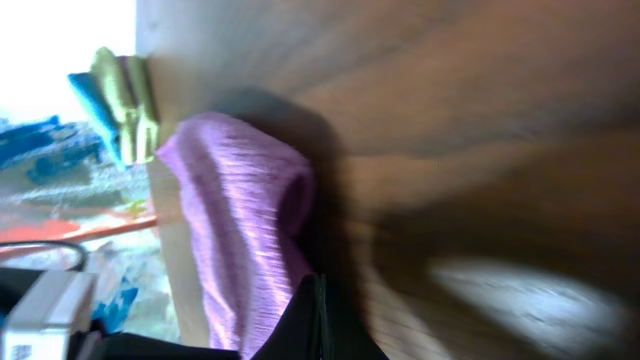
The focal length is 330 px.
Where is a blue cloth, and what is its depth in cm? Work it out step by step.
Location: (83, 81)
Edge pixels: (79, 73), (121, 158)
Span in pixels = sqrt((121 - 79)^2 + (158 - 73)^2) = 95 px
Actual span ≈ 14.3 cm
Depth = focal length * actual span / span in pixels = 330 * 14.3 / 95 = 49.7 cm
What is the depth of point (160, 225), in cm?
80.2
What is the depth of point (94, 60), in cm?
49.4
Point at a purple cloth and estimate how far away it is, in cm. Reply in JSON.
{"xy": [243, 173], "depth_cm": 12.7}
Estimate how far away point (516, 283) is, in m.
0.062
